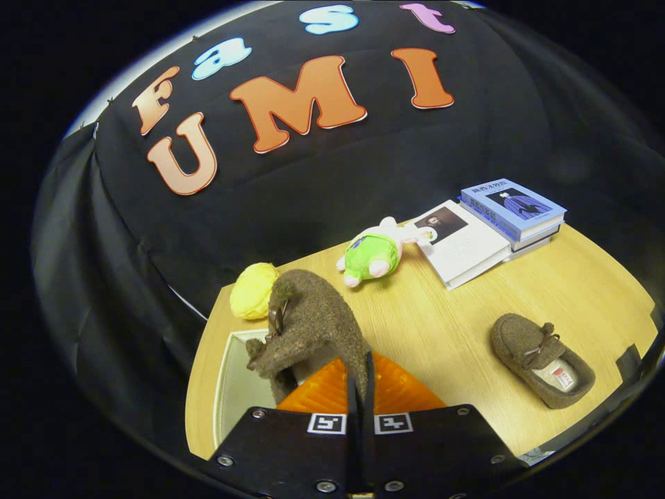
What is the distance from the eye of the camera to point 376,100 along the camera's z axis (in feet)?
1.74

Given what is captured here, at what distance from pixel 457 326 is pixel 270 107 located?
2.596 feet

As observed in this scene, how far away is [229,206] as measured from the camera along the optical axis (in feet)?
2.38

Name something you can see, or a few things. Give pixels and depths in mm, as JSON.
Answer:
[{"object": "orange ribbed panel", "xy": [390, 393], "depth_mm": 86}, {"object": "tabletop", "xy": [446, 326], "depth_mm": 342}, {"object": "storage box", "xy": [231, 389], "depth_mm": 231}]

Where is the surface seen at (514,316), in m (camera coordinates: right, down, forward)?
(0.267, 0.113, 0.245)

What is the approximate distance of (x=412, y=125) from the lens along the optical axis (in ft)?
1.88

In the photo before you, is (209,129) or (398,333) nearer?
(398,333)

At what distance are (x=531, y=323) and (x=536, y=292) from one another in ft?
0.45

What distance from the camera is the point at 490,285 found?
371 mm

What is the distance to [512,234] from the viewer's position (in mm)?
368

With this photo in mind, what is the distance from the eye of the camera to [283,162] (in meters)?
0.65

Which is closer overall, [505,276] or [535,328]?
[535,328]

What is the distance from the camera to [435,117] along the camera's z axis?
21.66 inches

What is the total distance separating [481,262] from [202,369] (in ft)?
2.47

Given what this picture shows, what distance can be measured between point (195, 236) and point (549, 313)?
1.08m

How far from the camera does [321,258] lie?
2.360ft

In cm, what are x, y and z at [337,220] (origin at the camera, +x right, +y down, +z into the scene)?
(1.4, -10.9, 75.7)

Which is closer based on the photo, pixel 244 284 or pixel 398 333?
pixel 398 333
